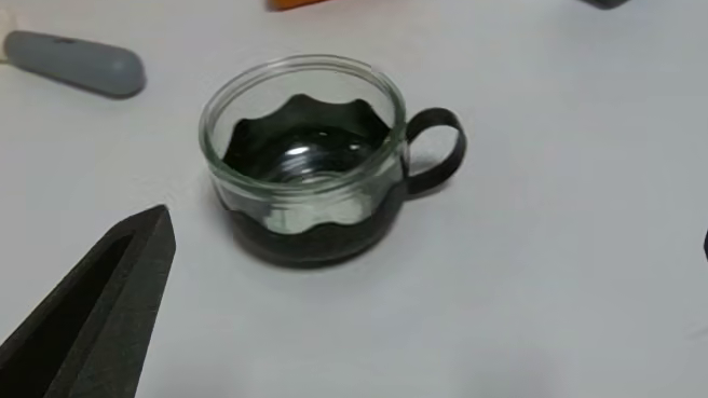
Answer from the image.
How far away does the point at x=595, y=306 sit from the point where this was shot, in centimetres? 25.7 centimetres
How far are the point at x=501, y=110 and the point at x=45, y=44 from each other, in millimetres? 234 millimetres
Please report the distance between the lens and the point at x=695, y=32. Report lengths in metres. 0.370 metres
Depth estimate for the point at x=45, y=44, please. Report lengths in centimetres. 37.2 centimetres
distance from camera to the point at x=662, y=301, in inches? 10.1 inches
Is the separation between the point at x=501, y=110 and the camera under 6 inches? no
